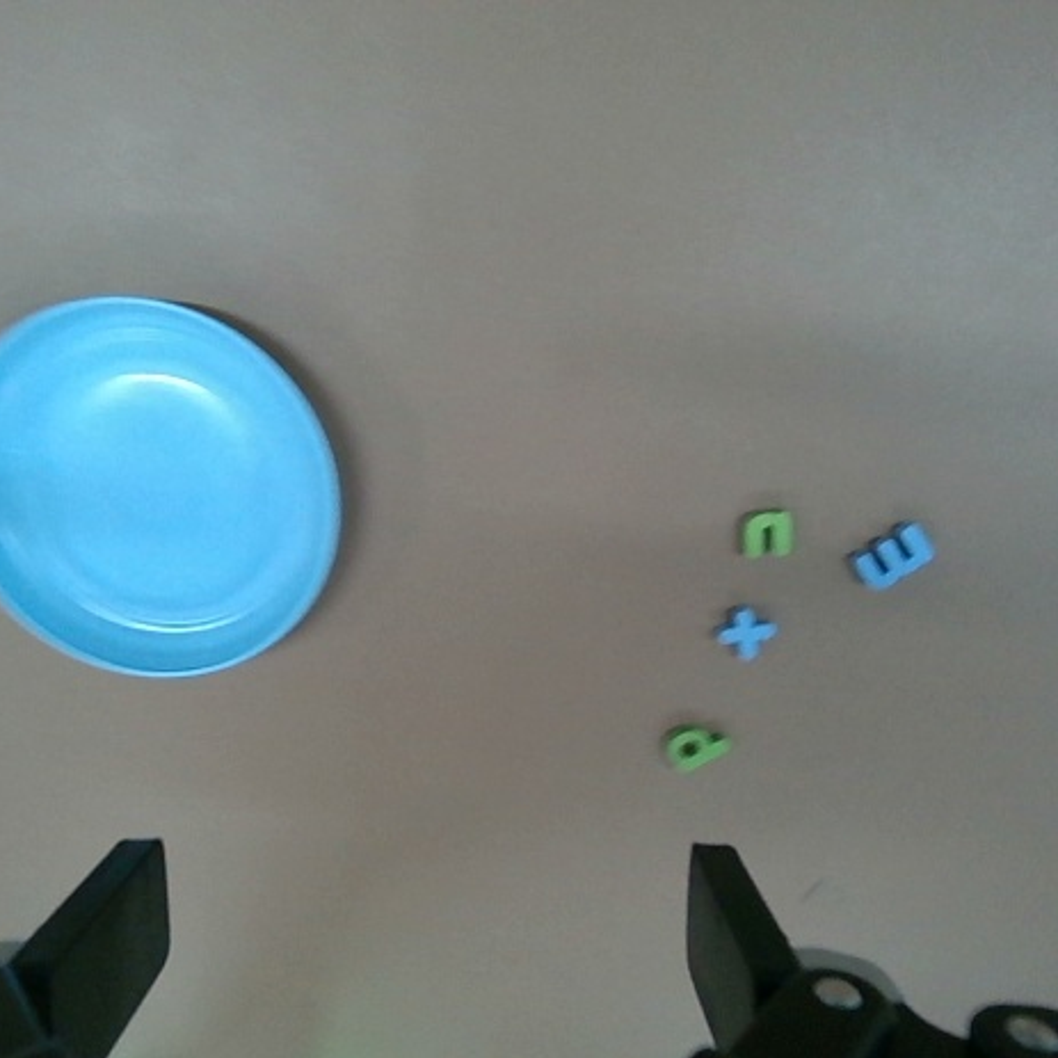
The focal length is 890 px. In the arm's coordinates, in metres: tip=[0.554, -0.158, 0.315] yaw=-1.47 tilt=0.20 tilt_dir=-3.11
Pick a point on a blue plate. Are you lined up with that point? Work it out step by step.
Blue plate: at (142, 478)
Where the gripper would land: (470, 501)
Offset right in the picture ≈ -0.172 m
Offset up in the picture ≈ 0.017 m
Picture right, in the arm's axes = (cos(yaw), sin(yaw)) = (cos(-1.47), sin(-1.47)) = (0.101, -0.995)
Picture up, in the arm's axes = (-sin(yaw), cos(yaw)) = (0.995, 0.101)
Move = offset right × picture right + offset up × picture up = -0.172 × (0.101, -0.995) + 0.017 × (0.995, 0.101) = (0.000, 0.173) m
Target = tip + move = (0.554, -0.158) + (0.000, 0.173) = (0.554, 0.015) m
Distance to move = √(0.000² + 0.173²) = 0.173 m
Lined up (within 0.02 m)? 0.173 ≥ 0.02, so no
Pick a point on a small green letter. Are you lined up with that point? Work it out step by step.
Small green letter: at (766, 531)
Where the gripper would land: (470, 501)
Offset right in the picture ≈ 0.158 m
Offset up in the picture ≈ -0.019 m
Picture right, in the arm's axes = (cos(yaw), sin(yaw)) = (cos(-1.47), sin(-1.47)) = (0.101, -0.995)
Picture up, in the arm's axes = (-sin(yaw), cos(yaw)) = (0.995, 0.101)
Move = offset right × picture right + offset up × picture up = 0.158 × (0.101, -0.995) + (-0.019) × (0.995, 0.101) = (-0.003, -0.159) m
Target = tip + move = (0.554, -0.158) + (-0.003, -0.159) = (0.551, -0.317) m
Distance to move = √((-0.003)² + (-0.159)²) = 0.159 m
Lined up (within 0.02 m)? 0.159 ≥ 0.02, so no
